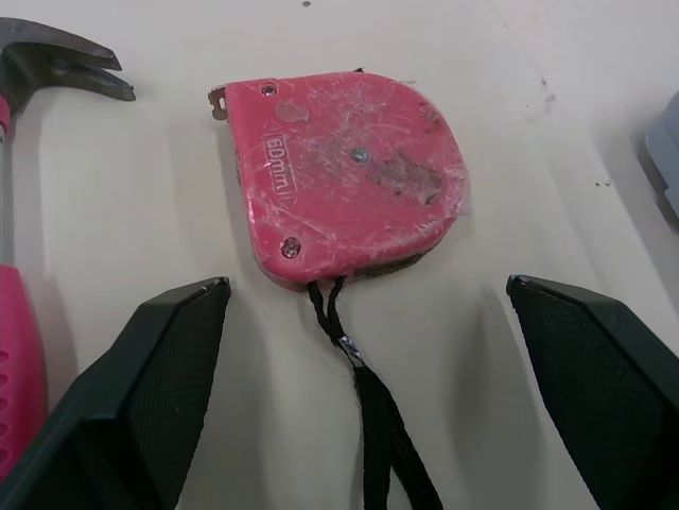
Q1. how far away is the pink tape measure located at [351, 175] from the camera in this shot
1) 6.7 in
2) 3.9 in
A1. 2

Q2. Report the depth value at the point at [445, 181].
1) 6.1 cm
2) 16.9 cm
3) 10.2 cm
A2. 3

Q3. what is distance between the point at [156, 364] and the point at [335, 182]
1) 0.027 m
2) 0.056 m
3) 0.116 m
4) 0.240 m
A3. 2

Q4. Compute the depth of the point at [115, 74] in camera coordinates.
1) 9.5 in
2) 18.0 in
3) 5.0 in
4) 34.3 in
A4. 3

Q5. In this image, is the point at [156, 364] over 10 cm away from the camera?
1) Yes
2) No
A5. 2

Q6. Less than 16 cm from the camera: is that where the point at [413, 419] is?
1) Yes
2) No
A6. 1

